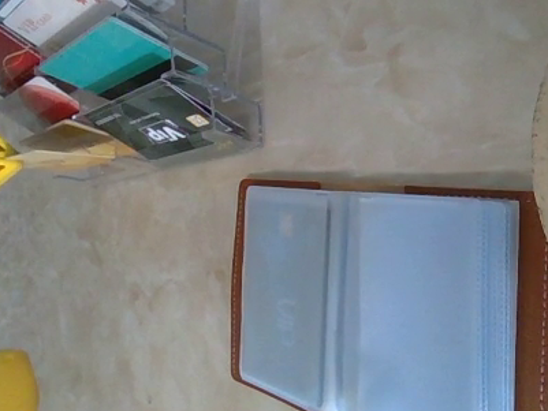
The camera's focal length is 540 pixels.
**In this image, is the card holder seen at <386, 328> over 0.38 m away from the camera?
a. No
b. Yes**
a.

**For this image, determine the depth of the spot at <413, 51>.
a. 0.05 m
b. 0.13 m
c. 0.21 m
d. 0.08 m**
c.

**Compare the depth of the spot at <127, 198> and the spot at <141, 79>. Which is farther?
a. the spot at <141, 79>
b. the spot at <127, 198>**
b.

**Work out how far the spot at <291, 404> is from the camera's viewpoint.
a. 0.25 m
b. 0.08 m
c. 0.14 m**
a.

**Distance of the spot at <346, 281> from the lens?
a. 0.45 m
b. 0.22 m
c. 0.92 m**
b.

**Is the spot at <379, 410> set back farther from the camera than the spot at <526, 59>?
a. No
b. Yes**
b.

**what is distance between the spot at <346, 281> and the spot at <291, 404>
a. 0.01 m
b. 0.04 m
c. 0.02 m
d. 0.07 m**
d.

